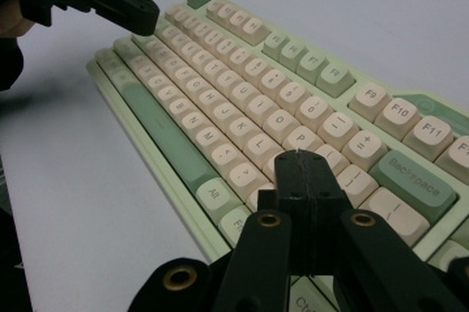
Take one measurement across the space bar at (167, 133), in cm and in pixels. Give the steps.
True span ≈ 1.7 cm
Opposite edges: (155, 143), (177, 126)
Span in pixels = √((177 − 155)² + (143 − 126)²) = 28 px
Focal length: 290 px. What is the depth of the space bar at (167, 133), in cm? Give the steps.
Depth = focal length × true span ÷ span in pixels = 290 × 1.7 ÷ 28 = 17.6 cm
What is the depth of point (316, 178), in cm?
8.4
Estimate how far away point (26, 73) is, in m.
0.31
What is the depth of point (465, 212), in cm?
12.6
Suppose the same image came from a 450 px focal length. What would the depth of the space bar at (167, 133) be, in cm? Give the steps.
Depth = focal length × true span ÷ span in pixels = 450 × 1.7 ÷ 28 = 27.3 cm
